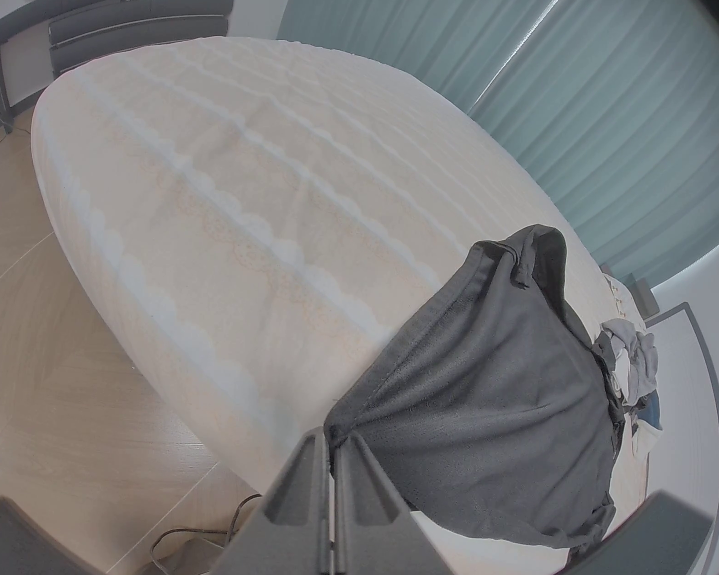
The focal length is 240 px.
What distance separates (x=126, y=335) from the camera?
89 millimetres

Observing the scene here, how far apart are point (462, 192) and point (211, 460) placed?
0.645 metres

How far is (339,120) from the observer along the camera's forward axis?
0.271 m

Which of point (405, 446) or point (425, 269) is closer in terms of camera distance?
point (405, 446)

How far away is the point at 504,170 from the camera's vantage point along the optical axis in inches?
24.60

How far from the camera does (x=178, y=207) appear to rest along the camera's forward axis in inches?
4.75

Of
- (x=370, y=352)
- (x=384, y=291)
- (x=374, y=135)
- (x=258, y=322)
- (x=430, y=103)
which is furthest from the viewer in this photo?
(x=430, y=103)

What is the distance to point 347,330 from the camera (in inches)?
5.33

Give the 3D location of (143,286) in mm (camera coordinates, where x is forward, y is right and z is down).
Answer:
(94, -112, -3)

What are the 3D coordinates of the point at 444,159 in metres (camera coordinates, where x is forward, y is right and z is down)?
(0.370, 0.146, -0.216)

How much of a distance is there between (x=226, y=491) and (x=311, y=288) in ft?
1.615

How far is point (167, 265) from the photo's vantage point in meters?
0.104

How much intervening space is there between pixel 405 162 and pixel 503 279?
0.184 m

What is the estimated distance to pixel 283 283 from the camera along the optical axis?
0.131 m

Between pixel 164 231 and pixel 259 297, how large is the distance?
72mm

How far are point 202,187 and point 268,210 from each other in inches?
1.96

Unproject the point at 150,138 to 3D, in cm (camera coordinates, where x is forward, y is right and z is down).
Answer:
(13.2, -16.5, -12.9)

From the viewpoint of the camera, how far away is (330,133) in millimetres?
242

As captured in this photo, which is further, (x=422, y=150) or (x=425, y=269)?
(x=422, y=150)

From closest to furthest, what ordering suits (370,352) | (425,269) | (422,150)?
(370,352)
(425,269)
(422,150)

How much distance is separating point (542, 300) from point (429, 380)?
0.840 feet

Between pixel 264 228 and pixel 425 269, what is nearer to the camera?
pixel 264 228

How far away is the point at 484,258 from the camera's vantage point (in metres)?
0.248
